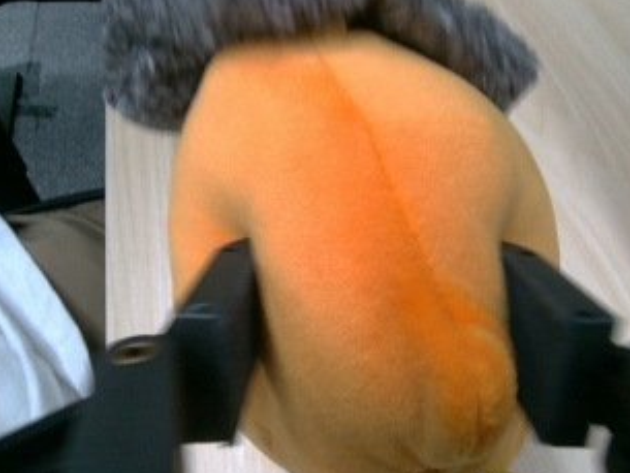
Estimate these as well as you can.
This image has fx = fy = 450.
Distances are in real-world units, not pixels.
Euclidean point (273, 197)–point (319, 455) - 4.7 cm
point (273, 197) camera depth - 8.2 cm
point (271, 308) vs point (628, 306) farther - point (628, 306)
